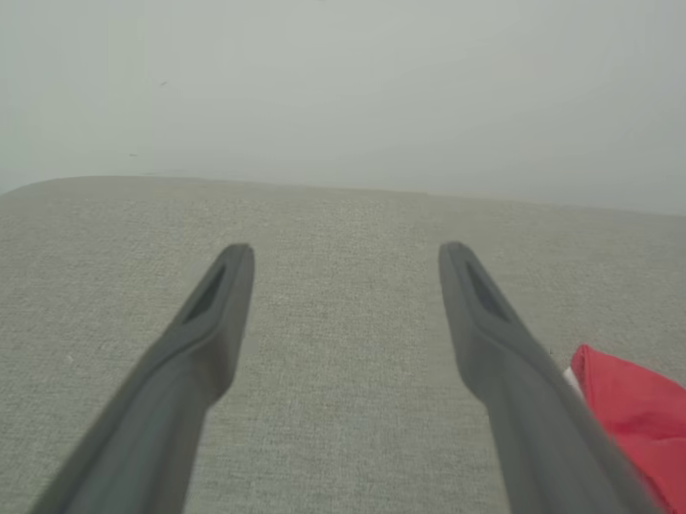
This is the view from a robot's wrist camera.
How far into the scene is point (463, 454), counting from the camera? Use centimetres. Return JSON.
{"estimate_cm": 23.6}
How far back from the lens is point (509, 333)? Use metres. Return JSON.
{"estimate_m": 0.078}
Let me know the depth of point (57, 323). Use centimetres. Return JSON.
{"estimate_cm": 30.4}
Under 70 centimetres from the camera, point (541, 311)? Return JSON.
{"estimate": true}
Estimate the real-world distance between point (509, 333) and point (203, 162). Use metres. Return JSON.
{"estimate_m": 0.697}
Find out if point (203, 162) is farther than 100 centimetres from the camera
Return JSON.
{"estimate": false}
